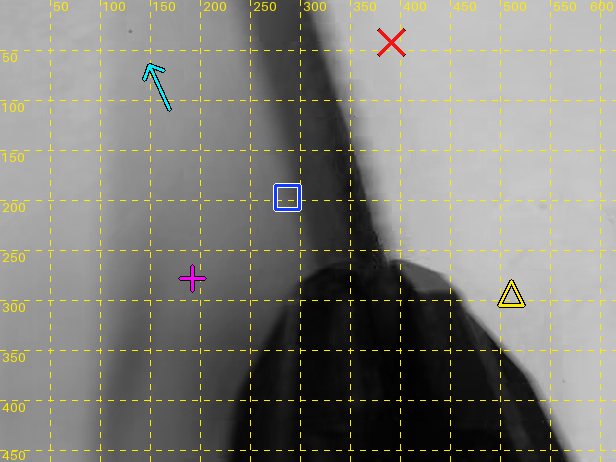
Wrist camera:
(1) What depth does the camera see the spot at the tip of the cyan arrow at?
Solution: 0.129 m.
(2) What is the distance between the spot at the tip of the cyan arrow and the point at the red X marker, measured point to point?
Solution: 0.066 m.
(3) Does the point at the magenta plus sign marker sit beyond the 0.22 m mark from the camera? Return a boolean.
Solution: False
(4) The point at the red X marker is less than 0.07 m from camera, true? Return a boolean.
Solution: False
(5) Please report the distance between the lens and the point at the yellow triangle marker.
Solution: 0.109 m.
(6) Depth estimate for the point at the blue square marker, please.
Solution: 0.116 m.
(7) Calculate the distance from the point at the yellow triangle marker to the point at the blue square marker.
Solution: 0.060 m.
